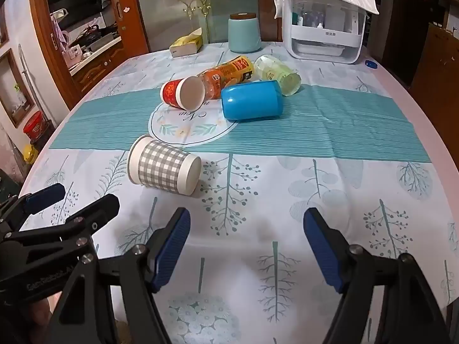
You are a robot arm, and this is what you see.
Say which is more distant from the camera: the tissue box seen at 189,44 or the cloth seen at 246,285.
tissue box
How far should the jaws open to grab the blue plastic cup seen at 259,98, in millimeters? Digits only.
62
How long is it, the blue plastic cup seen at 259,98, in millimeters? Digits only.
100
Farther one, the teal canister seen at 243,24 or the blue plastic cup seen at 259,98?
teal canister
